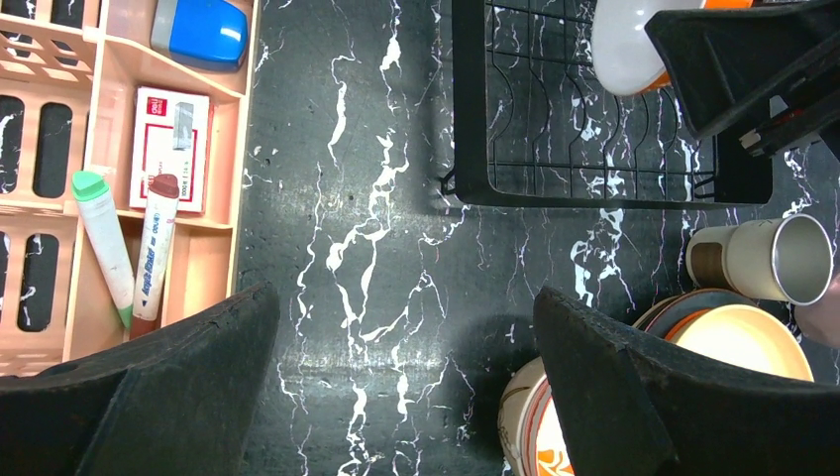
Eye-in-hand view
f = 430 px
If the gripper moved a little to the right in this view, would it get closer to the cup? Yes
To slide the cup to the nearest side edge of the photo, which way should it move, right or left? Right
